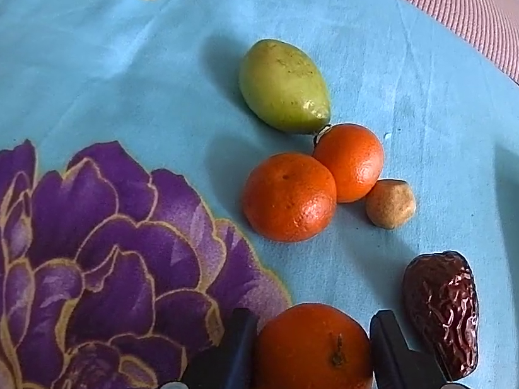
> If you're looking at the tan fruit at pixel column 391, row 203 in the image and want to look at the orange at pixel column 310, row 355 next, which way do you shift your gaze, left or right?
left
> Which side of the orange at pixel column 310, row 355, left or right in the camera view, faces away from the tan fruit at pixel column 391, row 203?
left
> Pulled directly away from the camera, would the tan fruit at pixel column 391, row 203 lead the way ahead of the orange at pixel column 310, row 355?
yes
